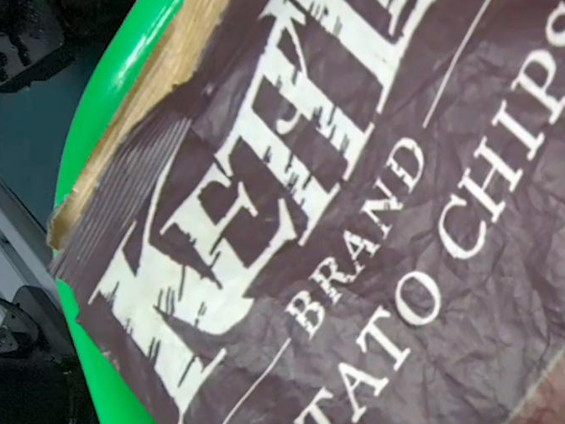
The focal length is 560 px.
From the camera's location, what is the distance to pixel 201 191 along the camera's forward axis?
18.2 centimetres

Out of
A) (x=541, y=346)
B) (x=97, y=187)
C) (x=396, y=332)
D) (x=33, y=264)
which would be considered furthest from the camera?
(x=33, y=264)

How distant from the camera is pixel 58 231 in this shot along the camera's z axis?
247 millimetres

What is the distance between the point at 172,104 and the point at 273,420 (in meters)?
0.099

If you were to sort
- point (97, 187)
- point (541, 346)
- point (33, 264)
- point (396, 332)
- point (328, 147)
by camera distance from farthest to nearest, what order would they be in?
point (33, 264)
point (97, 187)
point (328, 147)
point (396, 332)
point (541, 346)

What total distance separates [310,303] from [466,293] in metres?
0.044

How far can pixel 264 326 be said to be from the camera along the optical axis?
0.518 ft

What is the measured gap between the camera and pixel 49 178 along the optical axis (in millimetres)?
516

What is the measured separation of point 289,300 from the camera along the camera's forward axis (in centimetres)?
15.3

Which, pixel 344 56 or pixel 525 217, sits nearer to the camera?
pixel 525 217

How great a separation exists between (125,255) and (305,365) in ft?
0.241

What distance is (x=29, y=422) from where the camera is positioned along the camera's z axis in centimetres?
36.8

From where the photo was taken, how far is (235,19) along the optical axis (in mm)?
189

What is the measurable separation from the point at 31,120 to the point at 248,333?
43.3 cm

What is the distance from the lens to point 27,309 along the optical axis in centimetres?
46.3

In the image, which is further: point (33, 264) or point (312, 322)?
point (33, 264)

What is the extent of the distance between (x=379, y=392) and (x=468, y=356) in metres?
0.026

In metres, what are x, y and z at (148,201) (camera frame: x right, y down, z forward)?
(-0.036, -0.002, 0.196)

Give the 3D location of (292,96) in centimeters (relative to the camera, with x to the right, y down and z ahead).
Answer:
(0.4, -2.8, 16.3)

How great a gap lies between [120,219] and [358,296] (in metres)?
0.093

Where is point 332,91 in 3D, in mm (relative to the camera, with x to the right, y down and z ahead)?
(14, -28, 153)

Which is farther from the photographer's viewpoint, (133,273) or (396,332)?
(133,273)

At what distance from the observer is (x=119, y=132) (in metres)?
0.233
